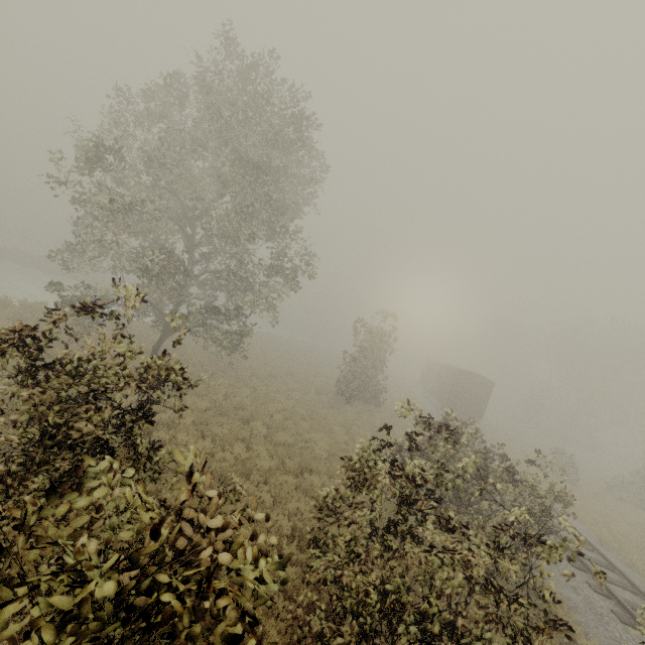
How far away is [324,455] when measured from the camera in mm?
12453

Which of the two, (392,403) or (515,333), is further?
(515,333)

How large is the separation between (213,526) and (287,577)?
1.15 m

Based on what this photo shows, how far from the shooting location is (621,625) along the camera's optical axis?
8.26m

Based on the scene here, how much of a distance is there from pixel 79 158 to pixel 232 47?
6.85 meters

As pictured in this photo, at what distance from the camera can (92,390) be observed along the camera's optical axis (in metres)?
4.07

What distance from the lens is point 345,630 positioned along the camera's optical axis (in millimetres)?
3986

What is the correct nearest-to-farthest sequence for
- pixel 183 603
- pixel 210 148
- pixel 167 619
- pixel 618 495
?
pixel 167 619 < pixel 183 603 < pixel 210 148 < pixel 618 495

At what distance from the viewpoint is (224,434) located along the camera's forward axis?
37.3 feet

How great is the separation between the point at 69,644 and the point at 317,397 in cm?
2047

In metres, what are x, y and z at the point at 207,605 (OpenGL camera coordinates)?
(-1.06, -2.60, -2.96)

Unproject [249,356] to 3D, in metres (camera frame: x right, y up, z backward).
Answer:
(-6.26, -2.89, -27.62)

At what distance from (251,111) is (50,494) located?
565 inches

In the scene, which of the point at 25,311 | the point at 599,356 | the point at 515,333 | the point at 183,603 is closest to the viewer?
the point at 183,603

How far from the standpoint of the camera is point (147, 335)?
73.4 feet

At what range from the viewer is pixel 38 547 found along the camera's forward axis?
2.36 metres

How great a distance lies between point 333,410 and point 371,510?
48.2ft

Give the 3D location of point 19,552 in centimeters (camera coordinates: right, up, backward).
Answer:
(-221, -168, -236)

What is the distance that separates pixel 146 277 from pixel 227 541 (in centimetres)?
1210

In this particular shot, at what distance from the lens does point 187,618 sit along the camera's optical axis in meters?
2.39

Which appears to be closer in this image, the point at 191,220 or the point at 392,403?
the point at 191,220

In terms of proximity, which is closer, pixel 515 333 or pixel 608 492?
pixel 608 492
